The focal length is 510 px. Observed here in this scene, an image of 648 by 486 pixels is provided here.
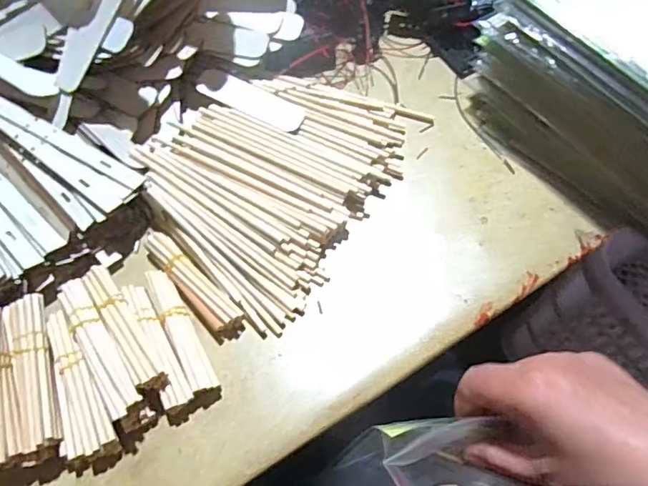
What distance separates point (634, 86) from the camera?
0.346 m

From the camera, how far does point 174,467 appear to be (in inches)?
13.35

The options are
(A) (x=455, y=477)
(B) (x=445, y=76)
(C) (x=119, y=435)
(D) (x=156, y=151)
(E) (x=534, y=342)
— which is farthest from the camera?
(E) (x=534, y=342)

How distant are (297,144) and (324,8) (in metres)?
0.160

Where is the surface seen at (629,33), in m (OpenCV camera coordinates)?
(0.219, -0.150, 0.363)

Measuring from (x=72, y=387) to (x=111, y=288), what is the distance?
7.2 cm

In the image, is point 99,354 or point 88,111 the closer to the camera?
point 99,354

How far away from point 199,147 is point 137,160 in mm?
51

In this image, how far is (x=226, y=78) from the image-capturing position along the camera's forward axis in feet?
1.514

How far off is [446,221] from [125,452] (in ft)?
0.976

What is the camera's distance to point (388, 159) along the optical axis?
0.446m

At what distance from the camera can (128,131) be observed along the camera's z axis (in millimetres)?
446

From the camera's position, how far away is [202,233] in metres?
0.398

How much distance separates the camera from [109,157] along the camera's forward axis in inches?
16.24

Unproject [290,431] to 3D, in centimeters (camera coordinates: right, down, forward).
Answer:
(-2.3, 13.0, 34.8)

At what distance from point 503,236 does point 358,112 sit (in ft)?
0.556

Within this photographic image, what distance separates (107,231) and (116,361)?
0.371 feet

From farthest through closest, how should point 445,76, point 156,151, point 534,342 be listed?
1. point 534,342
2. point 445,76
3. point 156,151

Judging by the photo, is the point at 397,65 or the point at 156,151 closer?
the point at 156,151

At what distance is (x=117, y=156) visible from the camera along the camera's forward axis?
414 millimetres

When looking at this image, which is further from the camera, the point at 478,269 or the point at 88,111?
the point at 88,111

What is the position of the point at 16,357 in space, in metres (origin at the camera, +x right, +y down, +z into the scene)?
(-0.208, 0.077, 0.341)

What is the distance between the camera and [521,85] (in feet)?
1.386
